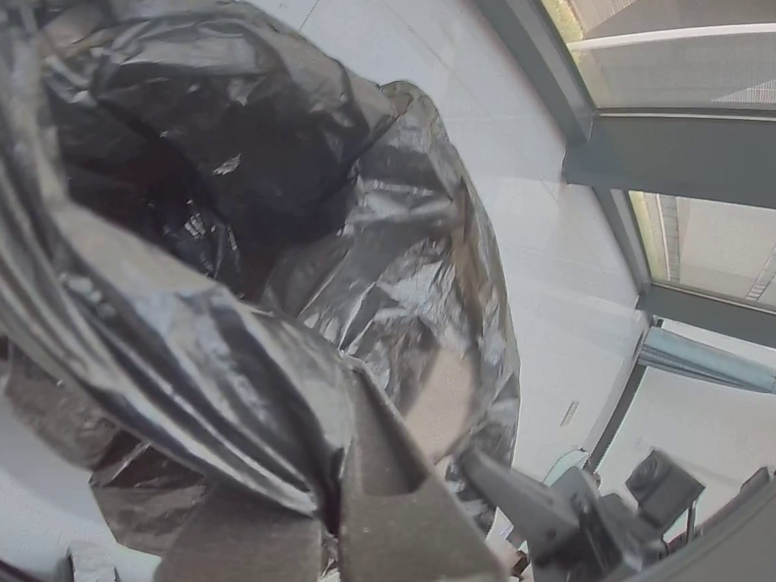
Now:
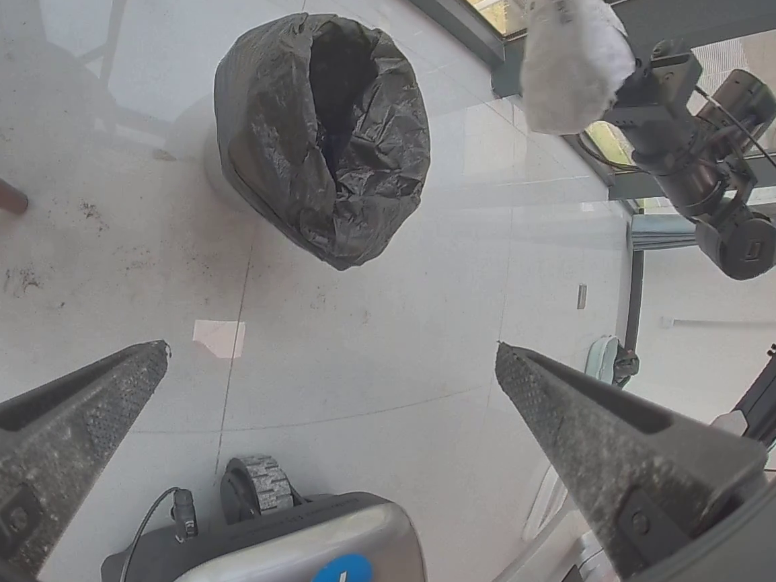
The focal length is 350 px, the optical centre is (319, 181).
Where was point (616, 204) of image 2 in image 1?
[640, 313]
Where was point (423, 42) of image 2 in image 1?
[492, 80]
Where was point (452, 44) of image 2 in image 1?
[529, 98]
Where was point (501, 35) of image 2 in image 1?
[593, 104]
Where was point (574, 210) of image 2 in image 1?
[596, 321]
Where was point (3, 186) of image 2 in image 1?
out of view
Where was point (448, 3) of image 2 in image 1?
[542, 43]
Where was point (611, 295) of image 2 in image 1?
[598, 406]
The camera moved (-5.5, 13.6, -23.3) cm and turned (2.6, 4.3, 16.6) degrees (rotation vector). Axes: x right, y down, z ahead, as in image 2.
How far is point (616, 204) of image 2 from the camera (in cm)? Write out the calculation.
Match in image 1: (640, 313)
Lens distortion: too large to triangulate
Depth by eye: about 190.8 cm
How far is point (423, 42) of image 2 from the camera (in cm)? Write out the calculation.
Match in image 1: (492, 80)
Lens distortion: too large to triangulate
Depth by eye: about 81.2 cm
